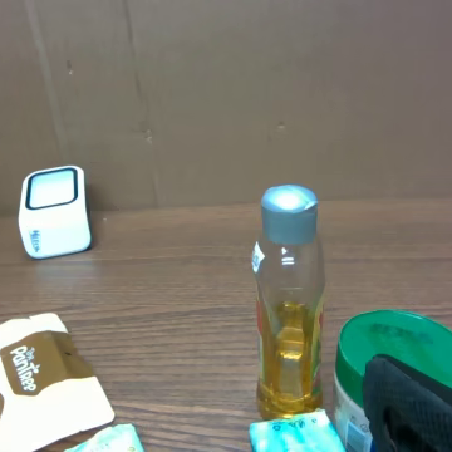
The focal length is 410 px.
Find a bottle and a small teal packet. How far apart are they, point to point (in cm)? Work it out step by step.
Bottle: pixel (288, 251), depth ≈ 23.0 cm
Small teal packet: pixel (306, 431), depth ≈ 24.1 cm
Gap in the image plane ≈ 10.9 cm
Depth gap = 24.1 - 23.0 = 1.1 cm
Straight-line distance = sqrt(gap in the image plane^2 + depth gap^2) = sqrt(10.9^2 + 1.1^2) = 11.0 cm
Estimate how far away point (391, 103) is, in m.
0.519
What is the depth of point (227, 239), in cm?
53.1
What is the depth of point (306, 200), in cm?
22.6
